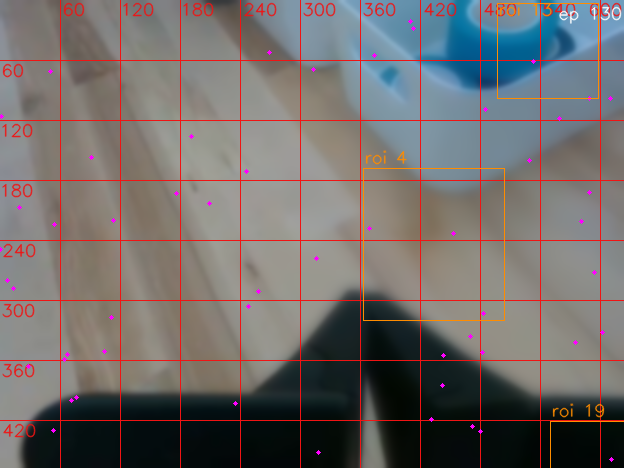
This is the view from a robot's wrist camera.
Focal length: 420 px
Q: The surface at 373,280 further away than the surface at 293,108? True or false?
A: false
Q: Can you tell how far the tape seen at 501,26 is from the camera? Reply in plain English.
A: Roughly 9.9 inches.
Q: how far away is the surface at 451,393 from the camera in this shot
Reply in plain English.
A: I'd say 2.2 inches.
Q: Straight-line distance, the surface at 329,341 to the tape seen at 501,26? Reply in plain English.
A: It's about 10.1 inches.
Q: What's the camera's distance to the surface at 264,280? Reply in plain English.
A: Roughly 9.1 inches from the viewpoint.
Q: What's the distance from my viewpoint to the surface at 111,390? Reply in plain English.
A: Around 8.2 inches.
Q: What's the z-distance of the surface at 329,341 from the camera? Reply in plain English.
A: About 2.9 inches from the camera.
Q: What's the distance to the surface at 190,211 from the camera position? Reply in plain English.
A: Approximately 10.4 inches.
